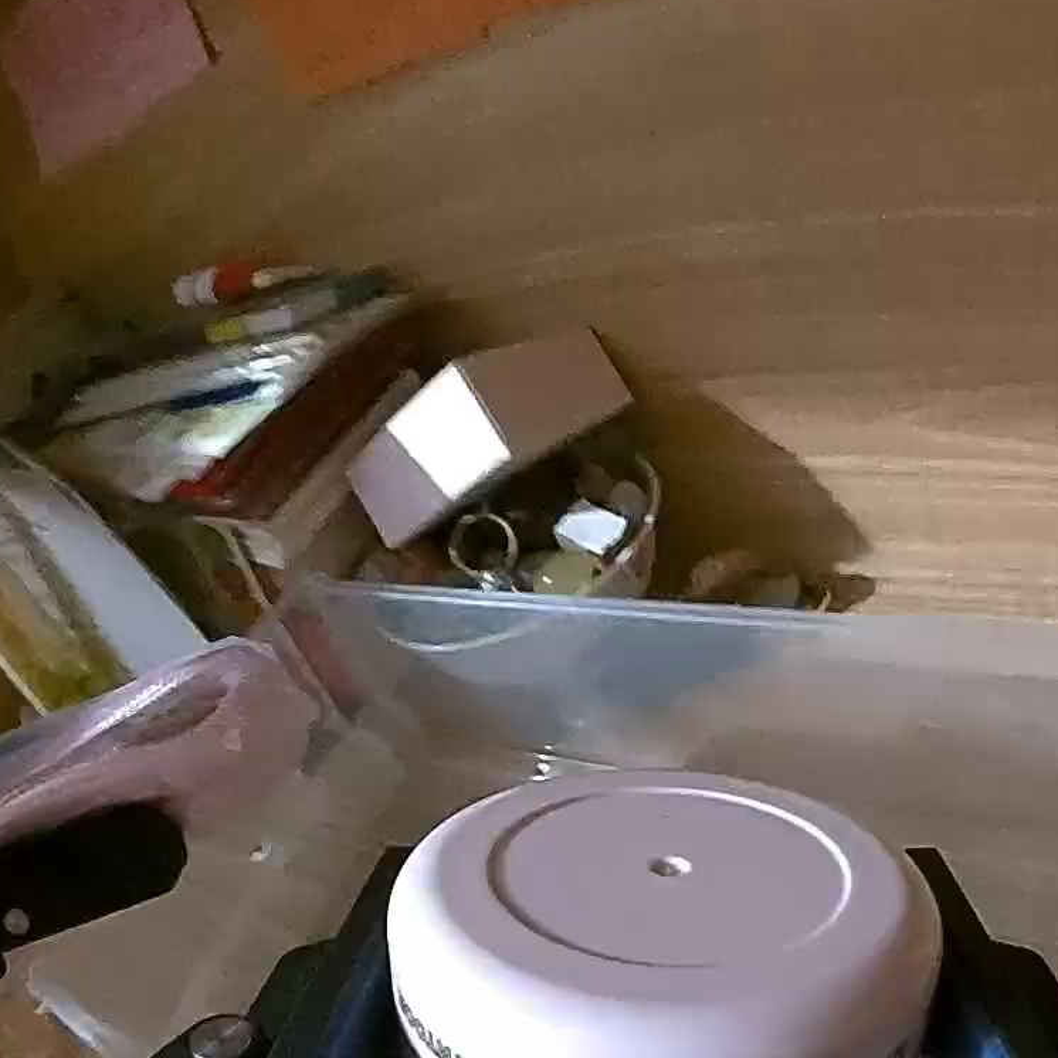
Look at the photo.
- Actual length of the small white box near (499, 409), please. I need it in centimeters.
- 9.6 centimetres
